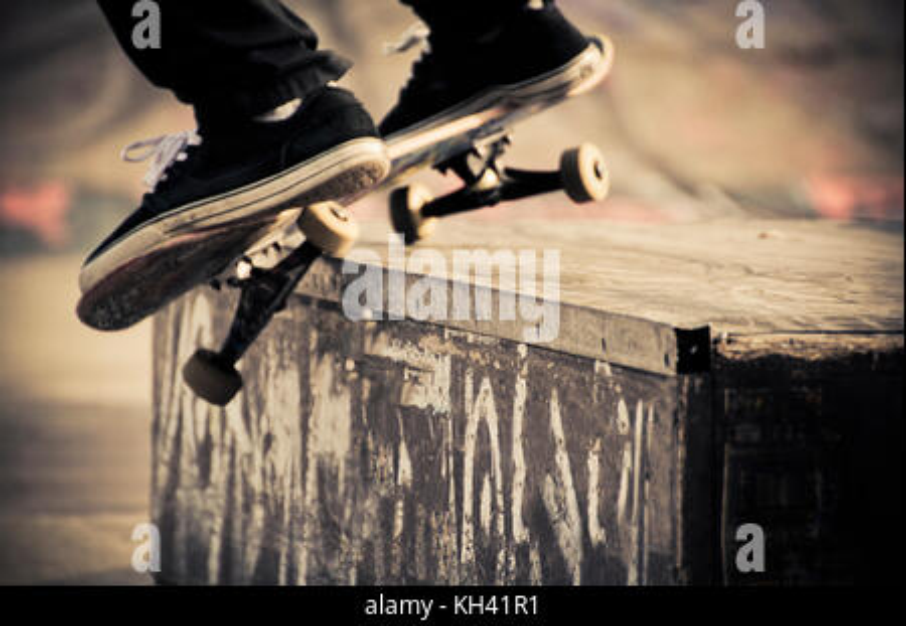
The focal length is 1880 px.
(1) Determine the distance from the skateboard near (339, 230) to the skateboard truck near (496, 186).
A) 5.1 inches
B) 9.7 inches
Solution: B
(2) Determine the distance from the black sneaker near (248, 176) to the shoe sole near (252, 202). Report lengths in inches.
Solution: 0.9 inches
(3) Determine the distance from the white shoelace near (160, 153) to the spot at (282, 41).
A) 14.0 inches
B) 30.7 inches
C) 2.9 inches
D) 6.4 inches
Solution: D
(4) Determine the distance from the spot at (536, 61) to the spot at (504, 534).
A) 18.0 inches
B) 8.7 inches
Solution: A
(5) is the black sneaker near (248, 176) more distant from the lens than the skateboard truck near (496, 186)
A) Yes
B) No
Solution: B
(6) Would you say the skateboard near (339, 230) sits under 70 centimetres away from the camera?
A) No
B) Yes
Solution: A
